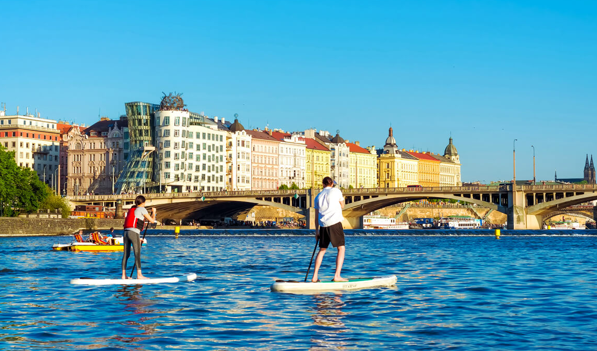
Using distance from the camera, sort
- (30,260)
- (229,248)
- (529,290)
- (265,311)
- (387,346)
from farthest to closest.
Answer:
(229,248), (30,260), (529,290), (265,311), (387,346)

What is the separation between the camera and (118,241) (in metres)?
55.9

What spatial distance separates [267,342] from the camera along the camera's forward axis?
44.7 feet

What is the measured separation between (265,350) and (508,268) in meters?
23.2

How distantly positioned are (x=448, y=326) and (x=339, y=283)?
528 centimetres

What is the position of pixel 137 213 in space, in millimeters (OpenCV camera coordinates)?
(-3884, 909, 21626)

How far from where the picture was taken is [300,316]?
651 inches

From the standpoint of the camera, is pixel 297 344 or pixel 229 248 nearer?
pixel 297 344

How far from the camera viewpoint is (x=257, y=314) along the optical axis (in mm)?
17021

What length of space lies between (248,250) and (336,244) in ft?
126

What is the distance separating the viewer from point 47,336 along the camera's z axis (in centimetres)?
1422

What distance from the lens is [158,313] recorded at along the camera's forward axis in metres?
17.2

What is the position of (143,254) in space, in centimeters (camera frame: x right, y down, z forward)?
(-862, 437, 4978)

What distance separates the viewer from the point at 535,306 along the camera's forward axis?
19.0 metres

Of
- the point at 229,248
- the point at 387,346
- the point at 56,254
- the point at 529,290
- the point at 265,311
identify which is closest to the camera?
the point at 387,346

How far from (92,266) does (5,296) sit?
1387 cm

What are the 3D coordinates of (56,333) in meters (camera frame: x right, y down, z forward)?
(-3.92, 2.56, 14.48)

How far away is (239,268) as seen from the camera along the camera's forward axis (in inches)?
1309

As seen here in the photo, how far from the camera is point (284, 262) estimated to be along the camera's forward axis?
125 ft

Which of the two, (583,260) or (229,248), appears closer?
(583,260)

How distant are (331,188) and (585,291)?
8.12 metres

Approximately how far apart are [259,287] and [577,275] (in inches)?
487

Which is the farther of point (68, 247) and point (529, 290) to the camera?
point (68, 247)
